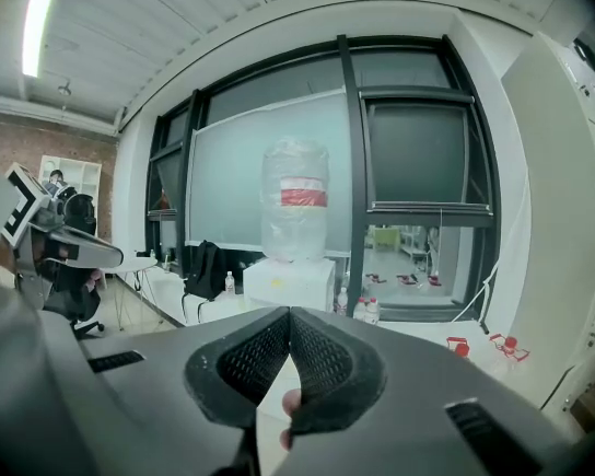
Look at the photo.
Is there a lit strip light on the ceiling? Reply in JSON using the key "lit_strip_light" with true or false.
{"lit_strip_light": true}
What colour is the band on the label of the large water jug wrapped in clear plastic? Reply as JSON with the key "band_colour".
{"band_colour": "red"}
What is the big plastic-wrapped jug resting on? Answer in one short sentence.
The jug is resting on a white box-shaped stand.
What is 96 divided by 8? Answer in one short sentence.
96 divided by 8 is 12.
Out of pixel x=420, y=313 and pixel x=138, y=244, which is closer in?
Pixel x=420, y=313 sits closer.
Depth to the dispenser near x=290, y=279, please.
I'd estimate 0.515 m.
